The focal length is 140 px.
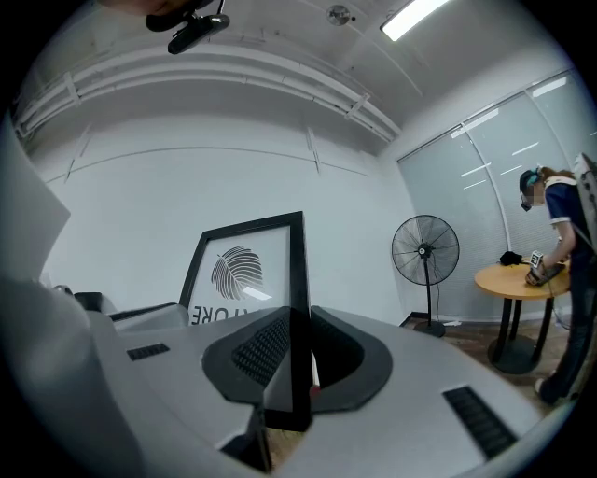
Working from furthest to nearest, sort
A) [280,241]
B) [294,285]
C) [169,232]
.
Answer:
[169,232]
[280,241]
[294,285]

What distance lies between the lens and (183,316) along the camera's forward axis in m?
0.118

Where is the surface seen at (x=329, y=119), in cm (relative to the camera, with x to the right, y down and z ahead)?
(47.2, -171.7, 168.9)

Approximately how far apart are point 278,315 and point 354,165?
1.931m

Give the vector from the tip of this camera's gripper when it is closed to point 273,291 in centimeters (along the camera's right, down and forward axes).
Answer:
(-1.4, -0.3, 1.5)

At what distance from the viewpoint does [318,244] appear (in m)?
1.133

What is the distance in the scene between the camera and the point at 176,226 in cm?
72.4

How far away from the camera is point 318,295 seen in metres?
1.039

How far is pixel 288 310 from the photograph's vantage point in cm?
9.9

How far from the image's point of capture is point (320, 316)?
8.9cm

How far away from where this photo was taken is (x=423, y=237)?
1244 mm

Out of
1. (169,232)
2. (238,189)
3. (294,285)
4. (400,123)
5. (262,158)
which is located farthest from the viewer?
(400,123)

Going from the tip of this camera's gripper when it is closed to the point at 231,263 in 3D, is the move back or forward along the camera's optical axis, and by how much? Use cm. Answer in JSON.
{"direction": "forward", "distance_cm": 3.3}

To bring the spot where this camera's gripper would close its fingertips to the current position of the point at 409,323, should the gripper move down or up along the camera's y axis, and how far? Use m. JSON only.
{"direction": "down", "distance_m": 1.176}

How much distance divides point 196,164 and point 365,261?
5.533 feet

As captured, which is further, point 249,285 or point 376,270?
point 376,270

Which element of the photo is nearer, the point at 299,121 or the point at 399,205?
the point at 299,121

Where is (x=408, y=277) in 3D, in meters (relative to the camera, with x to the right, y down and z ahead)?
(1.266, 0.471, 1.342)

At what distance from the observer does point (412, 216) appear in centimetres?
157.9

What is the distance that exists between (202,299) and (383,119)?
7.581 feet

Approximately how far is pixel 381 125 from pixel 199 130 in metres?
2.150

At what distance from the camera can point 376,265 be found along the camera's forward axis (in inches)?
55.04

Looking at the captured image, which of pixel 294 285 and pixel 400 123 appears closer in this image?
pixel 294 285

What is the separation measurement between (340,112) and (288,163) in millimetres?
922

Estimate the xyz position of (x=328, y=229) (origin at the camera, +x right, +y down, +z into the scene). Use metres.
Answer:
(0.272, -0.064, 1.208)

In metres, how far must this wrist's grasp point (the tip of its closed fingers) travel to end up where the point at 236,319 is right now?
0.042

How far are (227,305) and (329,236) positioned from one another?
3.707ft
